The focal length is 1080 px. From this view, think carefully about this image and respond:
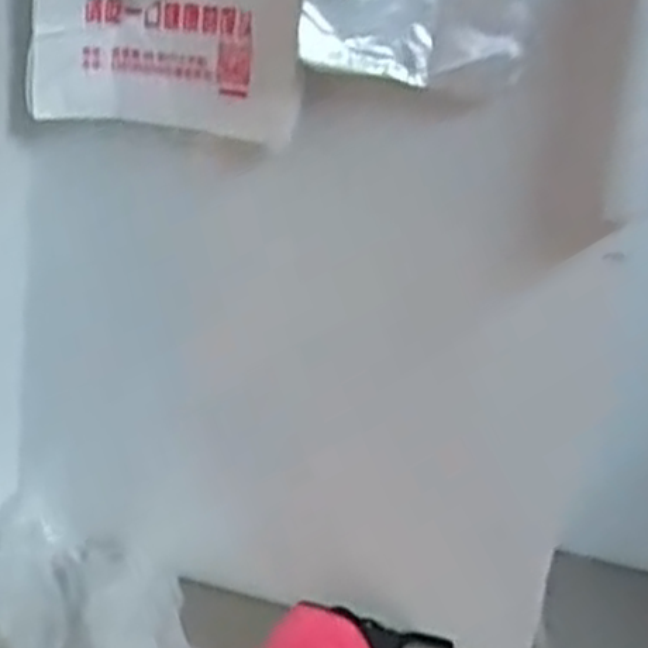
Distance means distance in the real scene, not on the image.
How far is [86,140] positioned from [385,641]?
0.61 metres

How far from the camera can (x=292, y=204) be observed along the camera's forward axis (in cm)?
108.9

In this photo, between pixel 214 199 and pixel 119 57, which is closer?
pixel 119 57

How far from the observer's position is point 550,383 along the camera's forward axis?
4.966ft

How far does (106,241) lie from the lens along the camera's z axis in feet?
3.87

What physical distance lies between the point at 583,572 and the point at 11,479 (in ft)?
2.08

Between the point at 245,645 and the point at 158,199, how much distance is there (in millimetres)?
475

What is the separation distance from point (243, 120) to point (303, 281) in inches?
7.60

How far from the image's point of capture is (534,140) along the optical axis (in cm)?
96.0

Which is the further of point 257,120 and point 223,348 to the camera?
point 223,348

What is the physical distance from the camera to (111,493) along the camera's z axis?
1265 mm

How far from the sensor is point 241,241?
1134 mm

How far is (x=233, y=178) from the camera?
1.10 meters

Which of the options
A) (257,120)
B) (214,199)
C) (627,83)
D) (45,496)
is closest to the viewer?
(627,83)

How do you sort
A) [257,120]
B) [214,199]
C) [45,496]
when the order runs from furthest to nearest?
[45,496] → [214,199] → [257,120]

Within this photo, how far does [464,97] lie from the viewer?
95.2cm

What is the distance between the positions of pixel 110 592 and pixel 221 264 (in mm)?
365

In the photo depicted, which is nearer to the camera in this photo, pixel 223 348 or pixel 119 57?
pixel 119 57

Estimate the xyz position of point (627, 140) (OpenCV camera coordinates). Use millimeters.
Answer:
(247, -151, 907)

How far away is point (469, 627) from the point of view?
47.67 inches

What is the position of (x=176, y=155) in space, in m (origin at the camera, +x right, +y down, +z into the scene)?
(-0.154, -0.176, 1.116)

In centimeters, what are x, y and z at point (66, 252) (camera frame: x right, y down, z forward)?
(-28.8, -7.9, 119.0)

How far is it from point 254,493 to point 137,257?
301 millimetres
